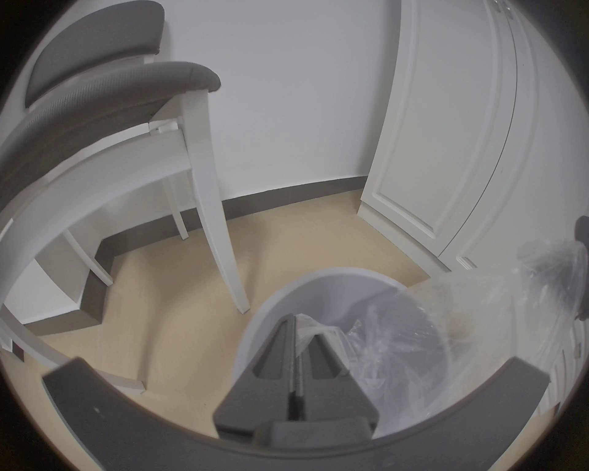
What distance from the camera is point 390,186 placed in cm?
53.2

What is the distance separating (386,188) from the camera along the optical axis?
0.547m

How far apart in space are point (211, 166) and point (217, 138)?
0.407 m

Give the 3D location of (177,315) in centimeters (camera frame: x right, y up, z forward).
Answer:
(-29.8, -20.4, 32.0)

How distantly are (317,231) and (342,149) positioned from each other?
45.6cm

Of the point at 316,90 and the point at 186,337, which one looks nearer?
the point at 186,337

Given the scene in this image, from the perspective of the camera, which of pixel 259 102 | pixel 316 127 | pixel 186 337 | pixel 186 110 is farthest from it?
pixel 316 127

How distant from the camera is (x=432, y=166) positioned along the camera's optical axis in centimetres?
37.3

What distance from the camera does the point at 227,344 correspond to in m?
0.294

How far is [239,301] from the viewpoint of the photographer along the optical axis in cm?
31.5

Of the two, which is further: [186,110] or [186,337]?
[186,337]

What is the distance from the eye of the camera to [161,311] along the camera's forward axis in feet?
1.038

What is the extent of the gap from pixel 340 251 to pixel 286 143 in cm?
45.9

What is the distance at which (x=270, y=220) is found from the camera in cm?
64.8

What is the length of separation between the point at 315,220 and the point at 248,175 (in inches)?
12.92

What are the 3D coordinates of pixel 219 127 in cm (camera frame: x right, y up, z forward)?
(-23.4, 33.9, 40.6)

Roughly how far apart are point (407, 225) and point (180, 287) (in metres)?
0.783

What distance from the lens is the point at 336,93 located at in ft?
1.634

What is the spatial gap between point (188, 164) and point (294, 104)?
1.772 ft

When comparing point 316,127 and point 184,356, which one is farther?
point 316,127

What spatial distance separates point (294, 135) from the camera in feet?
1.816

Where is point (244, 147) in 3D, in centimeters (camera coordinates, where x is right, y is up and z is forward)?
(-17.3, 30.8, 49.1)

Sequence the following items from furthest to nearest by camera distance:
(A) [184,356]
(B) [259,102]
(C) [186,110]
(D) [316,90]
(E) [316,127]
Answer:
(E) [316,127], (D) [316,90], (B) [259,102], (A) [184,356], (C) [186,110]
